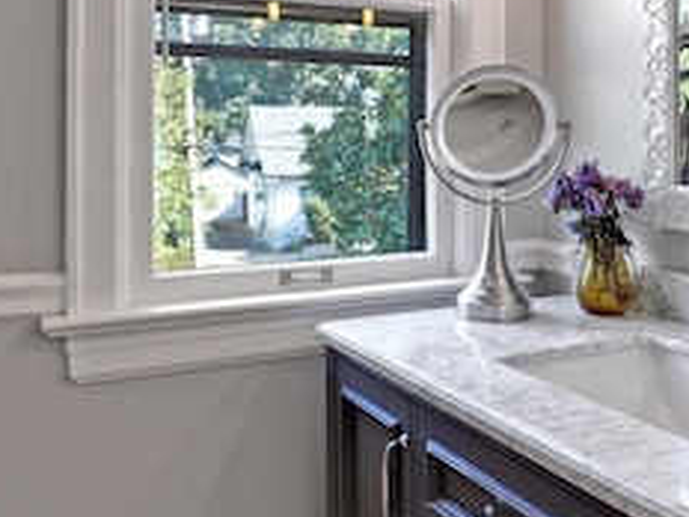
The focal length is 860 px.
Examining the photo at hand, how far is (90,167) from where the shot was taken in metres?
1.67

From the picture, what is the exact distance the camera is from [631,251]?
5.68ft

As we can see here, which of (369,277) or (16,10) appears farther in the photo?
(369,277)

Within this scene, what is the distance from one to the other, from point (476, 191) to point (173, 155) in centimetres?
61

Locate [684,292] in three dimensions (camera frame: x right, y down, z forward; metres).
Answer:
(0.66, 0.06, 1.63)

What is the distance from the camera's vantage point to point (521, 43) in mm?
2004

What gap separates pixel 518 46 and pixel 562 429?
1.17 meters

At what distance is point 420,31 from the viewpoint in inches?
76.4

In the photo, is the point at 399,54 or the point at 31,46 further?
the point at 399,54

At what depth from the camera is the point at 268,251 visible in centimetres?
188

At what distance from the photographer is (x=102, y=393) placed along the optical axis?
5.76ft

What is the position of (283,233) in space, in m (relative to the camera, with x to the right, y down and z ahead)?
(-0.12, -0.06, 1.88)

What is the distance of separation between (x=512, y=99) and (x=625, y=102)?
0.25m

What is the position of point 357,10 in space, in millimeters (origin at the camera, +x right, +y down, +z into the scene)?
(33, -554, 1859)

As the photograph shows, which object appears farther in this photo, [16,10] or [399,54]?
[399,54]

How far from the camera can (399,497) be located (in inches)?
58.4

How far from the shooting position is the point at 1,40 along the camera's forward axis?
1.60 meters

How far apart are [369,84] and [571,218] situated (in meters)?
0.55

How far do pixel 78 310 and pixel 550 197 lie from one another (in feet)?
3.03

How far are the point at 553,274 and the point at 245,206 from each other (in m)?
0.75

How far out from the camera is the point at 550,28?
6.53 feet
